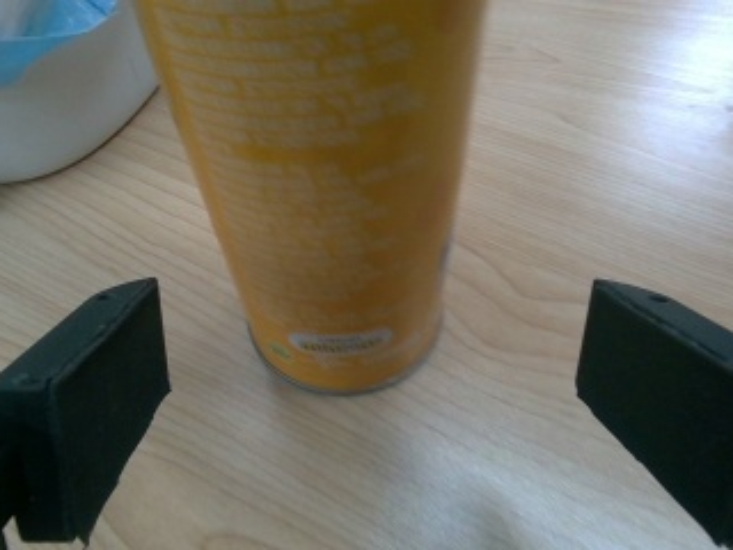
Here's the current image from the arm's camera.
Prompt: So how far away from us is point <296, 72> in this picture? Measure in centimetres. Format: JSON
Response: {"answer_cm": 7.7}

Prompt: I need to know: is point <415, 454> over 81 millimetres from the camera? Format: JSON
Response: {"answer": true}

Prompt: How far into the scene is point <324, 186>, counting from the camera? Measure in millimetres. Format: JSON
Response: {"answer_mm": 95}

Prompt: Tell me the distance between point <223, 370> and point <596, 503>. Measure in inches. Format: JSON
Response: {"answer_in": 4.6}

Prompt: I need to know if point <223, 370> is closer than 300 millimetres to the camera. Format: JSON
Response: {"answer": true}

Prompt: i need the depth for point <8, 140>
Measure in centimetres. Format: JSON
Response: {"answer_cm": 20.3}

